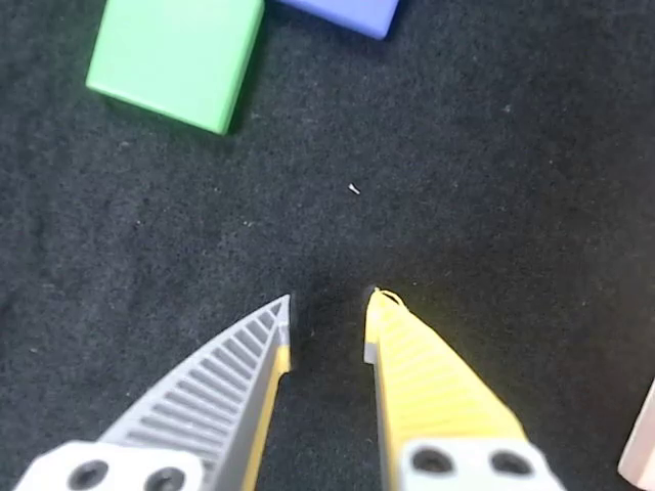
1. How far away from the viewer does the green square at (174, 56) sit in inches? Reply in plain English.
Close to 4.7 inches.
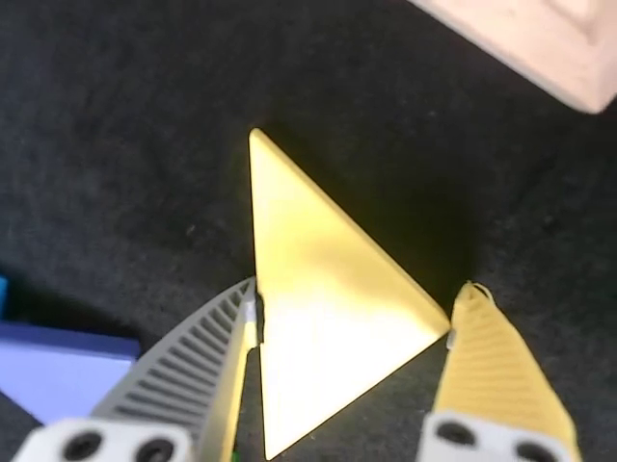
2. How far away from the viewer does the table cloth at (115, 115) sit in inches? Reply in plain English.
Close to 3.9 inches.
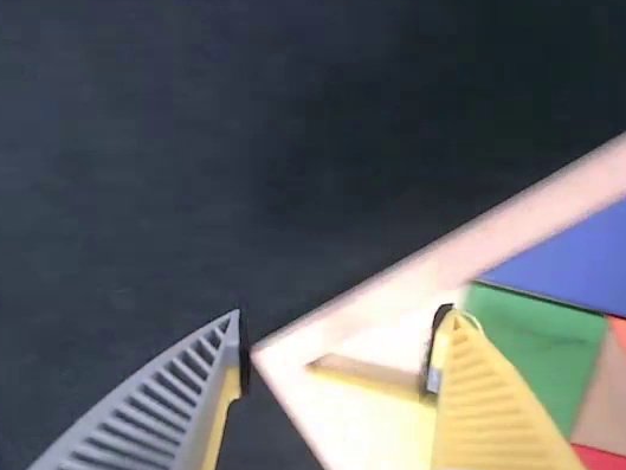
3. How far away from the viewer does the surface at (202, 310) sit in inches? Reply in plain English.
Close to 5.8 inches.
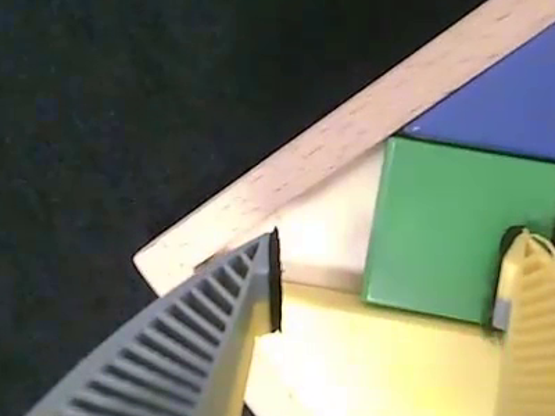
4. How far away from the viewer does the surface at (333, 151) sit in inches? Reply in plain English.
Close to 5.0 inches.
